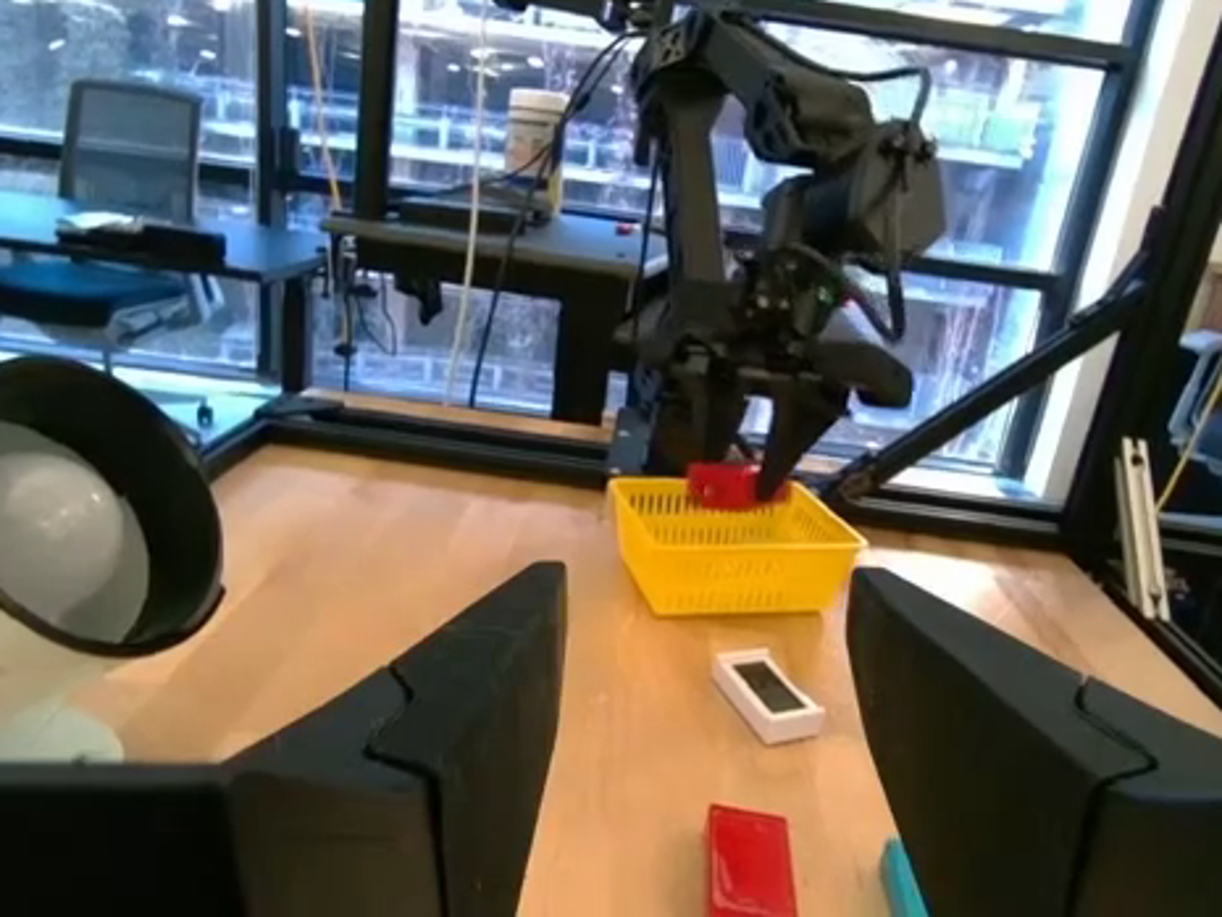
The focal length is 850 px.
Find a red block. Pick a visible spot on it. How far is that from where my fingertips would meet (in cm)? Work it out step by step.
Where the fingertips would meet: pixel (704, 601), depth ≈ 11.0 cm
Red block: pixel (750, 852), depth ≈ 34.8 cm
Ahead = object depth − fingertip depth = 34.8 − 11.0 = 23.8 cm
Right of the fingertips ≈ 4.1 cm
Down from the fingertips ≈ 14.5 cm
Straight-line distance = √(ahead² + right² + down²) = √(23.8² + 4.1² + 14.5²) = 28.2 cm
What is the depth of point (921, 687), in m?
0.08
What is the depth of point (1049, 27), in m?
3.16
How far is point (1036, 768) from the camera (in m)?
0.07
